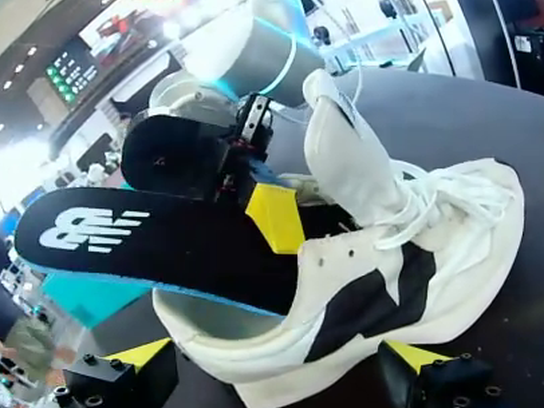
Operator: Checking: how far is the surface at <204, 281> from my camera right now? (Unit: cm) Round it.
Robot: Roughly 12 cm from the viewpoint.
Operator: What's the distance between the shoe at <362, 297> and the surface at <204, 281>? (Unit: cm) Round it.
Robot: Roughly 8 cm in a straight line.
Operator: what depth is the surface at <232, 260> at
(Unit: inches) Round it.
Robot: The depth is 5 in.
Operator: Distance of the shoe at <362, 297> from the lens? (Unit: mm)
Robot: 141 mm.
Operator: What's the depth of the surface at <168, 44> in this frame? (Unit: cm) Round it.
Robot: That's 584 cm.
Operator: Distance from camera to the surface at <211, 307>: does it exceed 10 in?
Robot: no
